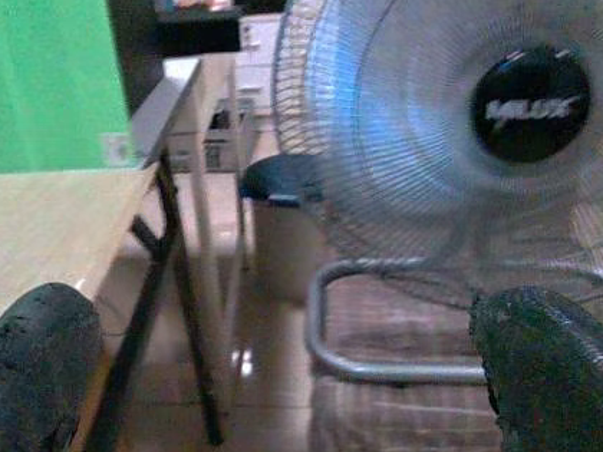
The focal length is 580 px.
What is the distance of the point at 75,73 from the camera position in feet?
1.387

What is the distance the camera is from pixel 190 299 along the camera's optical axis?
81.7 centimetres

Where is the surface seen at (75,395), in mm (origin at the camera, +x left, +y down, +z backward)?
(35, 26, -84)

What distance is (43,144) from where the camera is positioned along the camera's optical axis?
44.9 cm

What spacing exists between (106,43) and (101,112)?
0.171 feet

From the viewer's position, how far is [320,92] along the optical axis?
21.12 inches

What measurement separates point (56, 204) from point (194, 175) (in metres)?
0.396

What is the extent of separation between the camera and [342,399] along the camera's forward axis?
61.6cm

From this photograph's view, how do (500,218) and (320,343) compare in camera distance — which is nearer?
(500,218)

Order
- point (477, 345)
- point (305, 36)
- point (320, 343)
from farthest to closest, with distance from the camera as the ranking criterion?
point (320, 343) > point (305, 36) > point (477, 345)

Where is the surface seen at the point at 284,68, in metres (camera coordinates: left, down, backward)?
(0.017, -0.146, -0.551)

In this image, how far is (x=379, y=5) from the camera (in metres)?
0.497

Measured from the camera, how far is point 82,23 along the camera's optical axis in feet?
1.330

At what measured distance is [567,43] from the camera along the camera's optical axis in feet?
1.568

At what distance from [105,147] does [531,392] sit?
421mm

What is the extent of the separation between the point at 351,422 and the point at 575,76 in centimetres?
38.1

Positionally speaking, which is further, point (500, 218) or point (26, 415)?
point (500, 218)

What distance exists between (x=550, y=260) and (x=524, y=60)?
0.650 feet

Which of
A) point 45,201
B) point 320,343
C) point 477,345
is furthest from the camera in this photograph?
point 320,343

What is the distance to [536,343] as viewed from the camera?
82 millimetres

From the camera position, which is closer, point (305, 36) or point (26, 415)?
point (26, 415)

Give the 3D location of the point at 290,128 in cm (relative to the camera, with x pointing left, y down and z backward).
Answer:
(1.2, -9.4, -57.3)

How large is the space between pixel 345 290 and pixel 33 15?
0.496 m
